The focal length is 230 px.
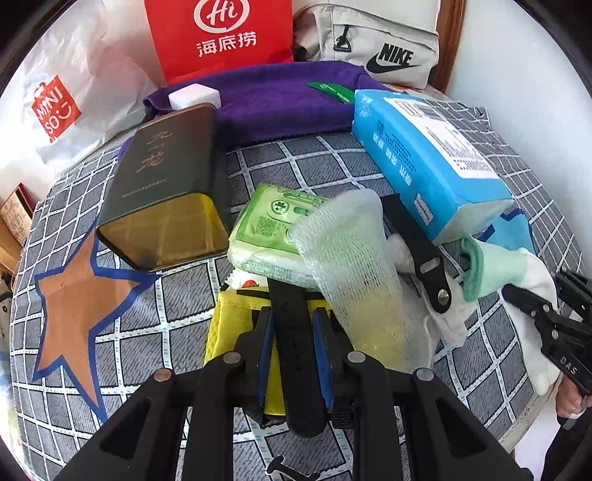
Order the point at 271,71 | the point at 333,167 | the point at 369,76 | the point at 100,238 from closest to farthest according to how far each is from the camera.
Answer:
1. the point at 100,238
2. the point at 333,167
3. the point at 369,76
4. the point at 271,71

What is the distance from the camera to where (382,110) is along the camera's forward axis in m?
0.153

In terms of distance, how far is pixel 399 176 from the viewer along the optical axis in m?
0.163

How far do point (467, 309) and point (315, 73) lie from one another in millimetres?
403

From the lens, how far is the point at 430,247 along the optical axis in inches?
5.20

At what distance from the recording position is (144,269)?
0.142m

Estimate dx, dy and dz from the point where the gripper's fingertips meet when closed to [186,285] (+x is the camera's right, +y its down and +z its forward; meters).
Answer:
(-0.070, -0.016, 0.009)

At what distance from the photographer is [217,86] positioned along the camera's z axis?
10.92 inches

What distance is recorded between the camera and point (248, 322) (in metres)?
0.112

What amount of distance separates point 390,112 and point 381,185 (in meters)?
0.067

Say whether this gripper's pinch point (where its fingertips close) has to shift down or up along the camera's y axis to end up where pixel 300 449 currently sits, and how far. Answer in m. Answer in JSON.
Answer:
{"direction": "down", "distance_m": 0.071}

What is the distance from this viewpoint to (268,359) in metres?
0.085

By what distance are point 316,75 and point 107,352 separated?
458 mm

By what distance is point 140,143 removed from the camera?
12.7 centimetres

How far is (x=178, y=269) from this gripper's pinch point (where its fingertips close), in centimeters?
8.4

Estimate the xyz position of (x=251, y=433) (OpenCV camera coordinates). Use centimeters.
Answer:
(-2.2, 9.7, 9.6)

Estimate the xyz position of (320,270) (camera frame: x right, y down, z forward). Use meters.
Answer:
(0.012, 0.005, 0.094)

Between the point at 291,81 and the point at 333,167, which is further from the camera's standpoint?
the point at 291,81

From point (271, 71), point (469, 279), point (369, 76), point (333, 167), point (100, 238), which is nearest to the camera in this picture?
point (100, 238)

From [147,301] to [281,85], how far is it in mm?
347

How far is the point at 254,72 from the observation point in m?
0.279

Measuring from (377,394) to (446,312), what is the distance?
0.098 meters

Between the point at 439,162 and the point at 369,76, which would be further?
the point at 369,76

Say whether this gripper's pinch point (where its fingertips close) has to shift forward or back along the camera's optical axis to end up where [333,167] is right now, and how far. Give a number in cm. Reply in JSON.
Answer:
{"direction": "forward", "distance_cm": 6.1}

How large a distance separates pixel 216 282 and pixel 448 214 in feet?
0.514

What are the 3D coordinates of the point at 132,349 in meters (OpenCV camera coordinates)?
(-0.107, 0.061, 0.116)

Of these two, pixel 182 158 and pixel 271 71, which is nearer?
pixel 182 158
